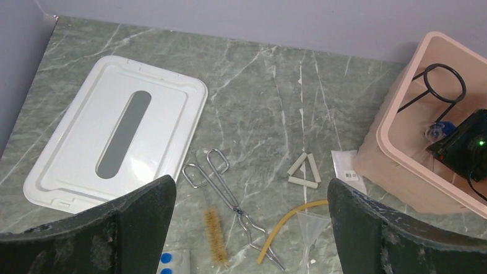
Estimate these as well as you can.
If I put my fingers on the right side of the white lid, from the camera's view, are they between the white lid and the small white packet at <343, 157>?
=> Yes
If this photo were rotated a full 360 degrees, would the white lid end up to the right or left of the small white packet at <343, 157>?
=> Left
